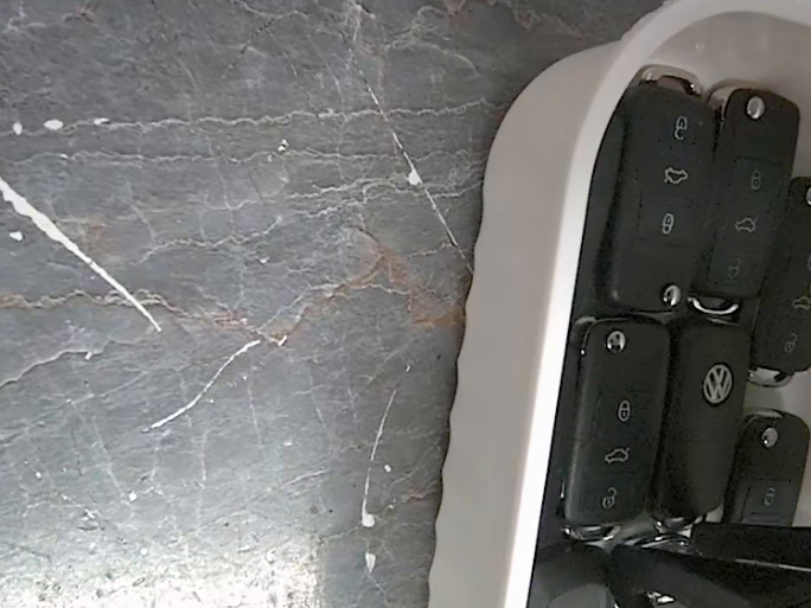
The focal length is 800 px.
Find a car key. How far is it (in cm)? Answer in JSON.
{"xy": [627, 349], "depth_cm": 24.3}
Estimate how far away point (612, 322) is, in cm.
24.0
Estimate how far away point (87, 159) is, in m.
0.185
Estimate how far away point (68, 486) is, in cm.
19.5
